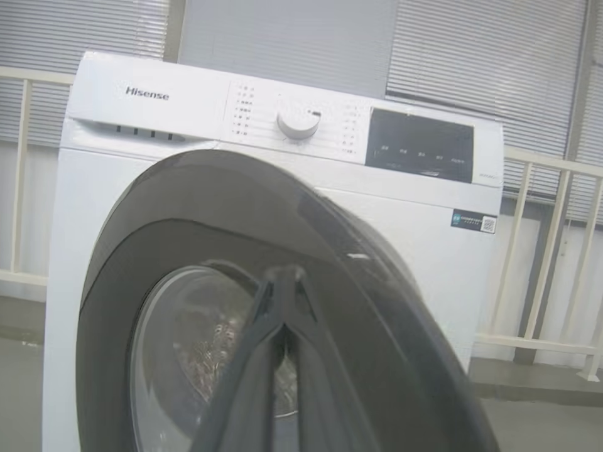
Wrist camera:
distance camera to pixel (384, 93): 107.3cm
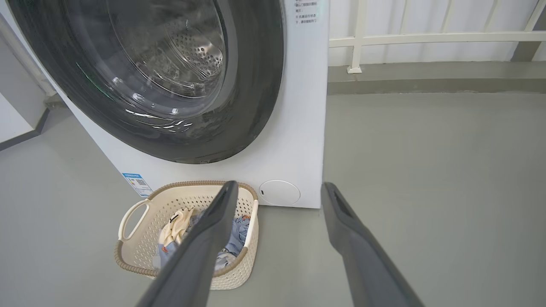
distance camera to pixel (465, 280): 38.7cm
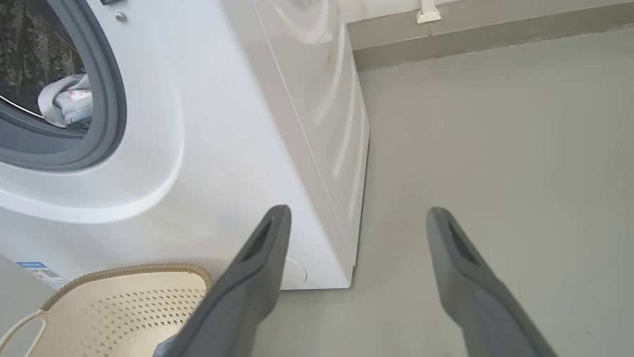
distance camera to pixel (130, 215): 44.8cm
